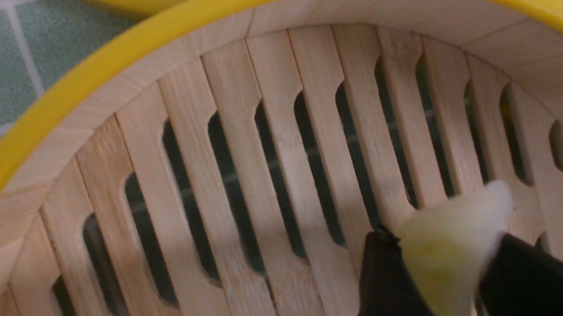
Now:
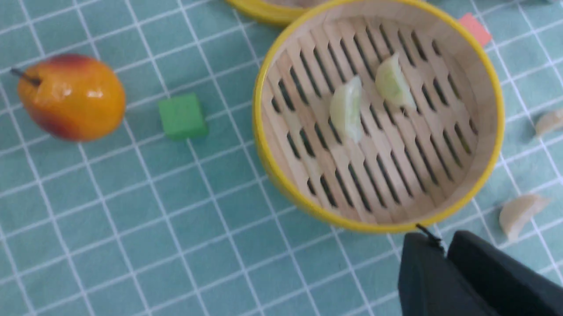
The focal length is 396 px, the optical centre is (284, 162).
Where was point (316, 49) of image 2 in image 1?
[217, 120]
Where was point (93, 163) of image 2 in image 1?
out of view
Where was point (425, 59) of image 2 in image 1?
[528, 183]
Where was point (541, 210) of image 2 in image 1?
out of view
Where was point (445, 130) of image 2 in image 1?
out of view
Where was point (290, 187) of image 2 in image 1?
out of view
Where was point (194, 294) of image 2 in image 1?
out of view
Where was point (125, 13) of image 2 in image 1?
out of view
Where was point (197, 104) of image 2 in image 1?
out of view
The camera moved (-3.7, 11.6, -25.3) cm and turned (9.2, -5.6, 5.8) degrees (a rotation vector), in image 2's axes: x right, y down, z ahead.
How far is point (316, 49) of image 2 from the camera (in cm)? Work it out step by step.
Same point in image 1: (217, 120)
Lens distortion: small
Corrected for the turn = (217, 120) rotated by (-9.2, 5.6, -5.8) degrees = (256, 189)
Shift in y = 189 - 49 = 140 px
Pixels from centre = 189 - 162 = 27 px
Depth = (focal length * move down - pixels from centre * move ahead) / shift = (396 * 11.6 - 27 * (-25.3)) / 140 = (4593.6 - (-683.1)) / 140 = 5276.7 / 140 = 37.7 cm
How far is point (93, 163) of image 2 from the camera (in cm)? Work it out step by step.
Same point in image 1: out of view, so can't triangulate
Estimated depth ~ 37.1 cm
